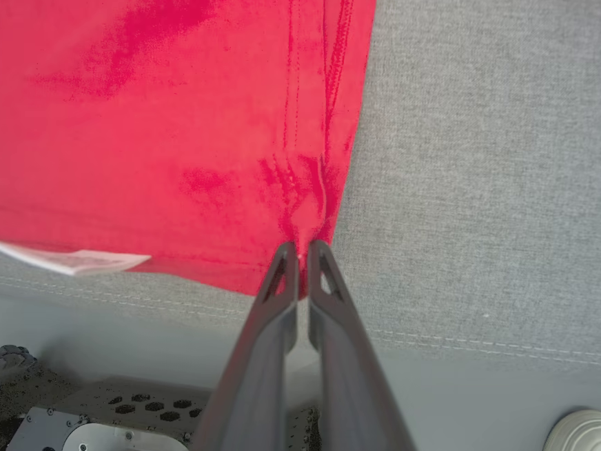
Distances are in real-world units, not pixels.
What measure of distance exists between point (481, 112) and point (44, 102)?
23.4 cm

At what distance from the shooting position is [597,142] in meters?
0.162

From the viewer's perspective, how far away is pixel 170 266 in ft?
0.609

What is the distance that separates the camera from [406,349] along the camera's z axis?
0.182 m

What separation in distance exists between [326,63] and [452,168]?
8.0cm

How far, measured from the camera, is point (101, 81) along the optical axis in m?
0.181

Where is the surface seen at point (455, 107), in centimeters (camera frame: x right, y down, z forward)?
(7.4, -5.7, 16.5)

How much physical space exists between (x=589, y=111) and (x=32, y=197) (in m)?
0.299

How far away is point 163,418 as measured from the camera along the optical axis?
0.165 metres

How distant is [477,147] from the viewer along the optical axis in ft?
0.541

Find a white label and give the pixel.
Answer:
(69, 258)

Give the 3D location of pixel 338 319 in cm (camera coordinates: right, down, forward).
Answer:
(0.8, 2.0, 7.4)

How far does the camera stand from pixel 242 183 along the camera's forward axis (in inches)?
6.96

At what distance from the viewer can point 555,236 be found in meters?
0.167

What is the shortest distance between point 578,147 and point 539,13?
6.7cm
